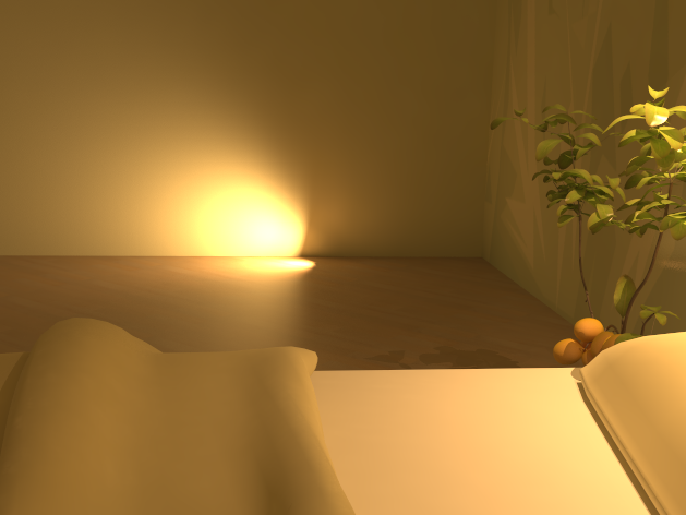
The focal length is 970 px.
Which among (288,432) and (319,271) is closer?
(288,432)

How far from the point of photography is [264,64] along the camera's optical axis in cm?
436

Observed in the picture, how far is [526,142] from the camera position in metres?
4.05

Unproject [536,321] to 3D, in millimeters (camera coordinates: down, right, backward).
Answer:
(235, 711, -3572)

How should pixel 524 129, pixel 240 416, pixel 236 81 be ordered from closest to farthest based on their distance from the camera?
1. pixel 240 416
2. pixel 524 129
3. pixel 236 81

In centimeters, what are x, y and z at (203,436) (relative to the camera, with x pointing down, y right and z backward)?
(24, -19, -132)

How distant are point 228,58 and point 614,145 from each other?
1.89m

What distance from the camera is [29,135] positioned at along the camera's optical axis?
4.29 metres

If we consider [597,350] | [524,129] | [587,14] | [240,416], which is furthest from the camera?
[524,129]

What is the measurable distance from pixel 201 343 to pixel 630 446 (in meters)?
2.01

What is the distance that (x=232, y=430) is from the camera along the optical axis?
134 cm

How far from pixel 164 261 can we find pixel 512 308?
160 centimetres

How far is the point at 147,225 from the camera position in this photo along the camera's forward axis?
4.44m

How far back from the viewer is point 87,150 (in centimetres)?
433

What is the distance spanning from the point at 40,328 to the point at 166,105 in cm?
144

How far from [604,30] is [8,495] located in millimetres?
2780

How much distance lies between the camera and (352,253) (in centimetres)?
460

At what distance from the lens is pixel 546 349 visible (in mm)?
3226

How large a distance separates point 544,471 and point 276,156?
3.27 metres

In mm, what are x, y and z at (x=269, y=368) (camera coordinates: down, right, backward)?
(174, -115, -1524)

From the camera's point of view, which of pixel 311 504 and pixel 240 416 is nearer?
pixel 311 504

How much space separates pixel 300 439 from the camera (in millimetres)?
1175

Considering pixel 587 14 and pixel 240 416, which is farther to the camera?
pixel 587 14
